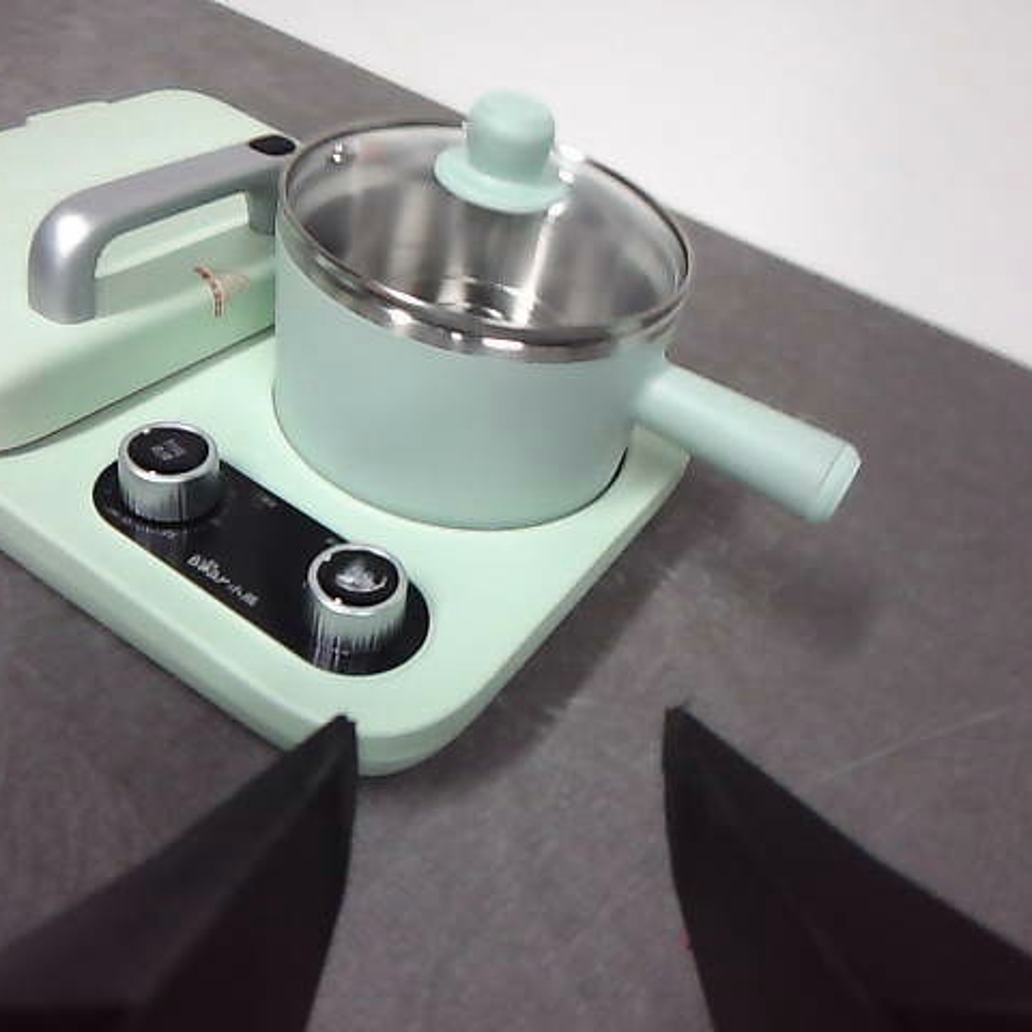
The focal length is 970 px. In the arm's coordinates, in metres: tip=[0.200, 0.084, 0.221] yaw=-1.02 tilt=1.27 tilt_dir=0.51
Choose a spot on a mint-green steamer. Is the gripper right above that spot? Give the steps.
Mint-green steamer: pixel (450, 411)
Going straight down, the gripper lands: below the picture
Gap right in the picture ~ -0.008 m
Gap up in the picture ~ 0.205 m
Picture right, in the arm's axes = (cos(yaw), sin(yaw)) = (cos(-1.02), sin(-1.02)) = (0.523, -0.852)
Picture up, in the arm's axes = (-sin(yaw), cos(yaw)) = (0.852, 0.523)
Move = gap right * picture right + gap up * picture up = -0.008 * (0.523, -0.852) + 0.205 * (0.852, 0.523) = (0.170, 0.114) m
Goal = tip + move = (0.200, 0.084) + (0.170, 0.114) = (0.370, 0.198) m
Distance to move = sqrt(0.170**2 + 0.114**2) = 0.205 m
Lined up (within 0.02 m)? 0.205 >= 0.02, so no
